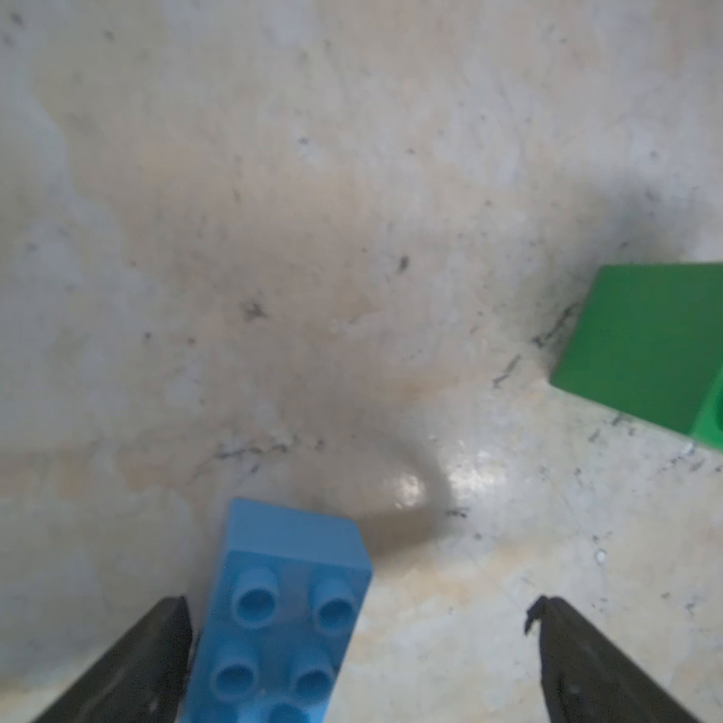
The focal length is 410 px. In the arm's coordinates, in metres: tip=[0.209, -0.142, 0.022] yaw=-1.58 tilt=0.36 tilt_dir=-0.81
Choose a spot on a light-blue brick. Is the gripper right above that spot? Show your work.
Light-blue brick: pixel (283, 625)
Going straight down, the gripper lands at: (351, 609)
Gap right in the picture ≈ -0.016 m
Gap up in the picture ≈ 0.006 m (measured parallel to the ground, though from here the point appears below the landing spot)
Picture right, in the arm's axes = (cos(yaw), sin(yaw)) = (cos(-1.58), sin(-1.58)) = (-0.009, -1.000)
Picture up, in the arm's axes = (-sin(yaw), cos(yaw)) = (1.000, -0.009)
Move = gap right * picture right + gap up * picture up = -0.016 * (-0.009, -1.000) + 0.006 * (1.000, -0.009) = (0.006, 0.016) m
New position = tip + move = (0.209, -0.142) + (0.006, 0.016) = (0.215, -0.126) m
Distance to move = sqrt(0.006^2 + 0.016^2) = 0.017 m
Lined up (within 0.02 m)? 0.017 < 0.02, so yes
